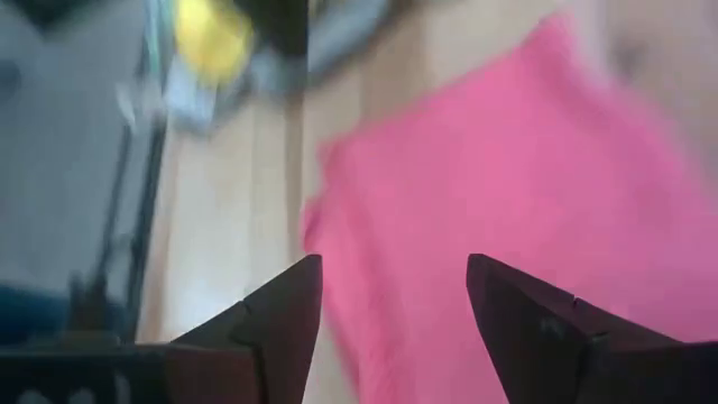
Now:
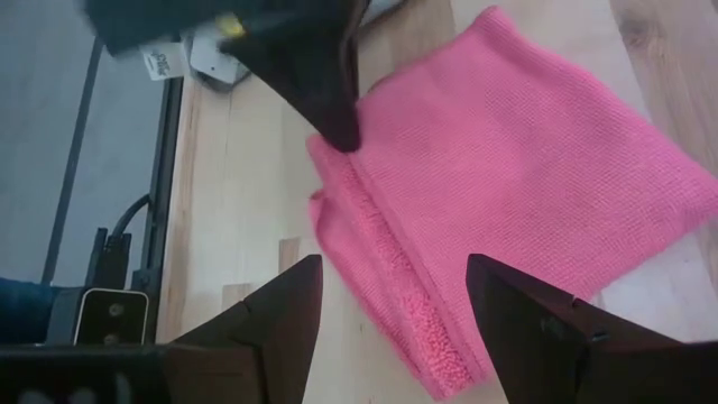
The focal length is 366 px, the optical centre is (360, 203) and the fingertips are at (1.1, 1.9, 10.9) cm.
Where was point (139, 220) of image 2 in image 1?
[118, 259]
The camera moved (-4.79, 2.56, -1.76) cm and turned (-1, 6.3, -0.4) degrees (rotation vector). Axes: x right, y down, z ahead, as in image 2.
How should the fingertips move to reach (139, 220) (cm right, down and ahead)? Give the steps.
In image 1: (118, 259)
Lens distortion: small
Corrected for the turn = (118, 259) rotated by (1, -6.3, 0.4) degrees = (56, 255)
Shift in x = 56 - 139 = -83 px
Pixels from centre = 56 - 360 = -304 px
Depth = (focal length * move right - pixels from centre * move ahead) / shift = (366 * (-4.79) - (-304) * (-1.76)) / (-83) = (-1753.14 - 535.04) / (-83) = -2288.18 / (-83) = 27.6 cm
Right of the camera ~ -16.9 cm
Down from the camera ~ 1.3 cm
From the fingertips = (right, down, depth) - fingertips = (-16.9, 1.3, 27.6) - (1.1, 1.9, 10.9) = (-18.0, -0.6, 16.7) cm
Between the fingers? no
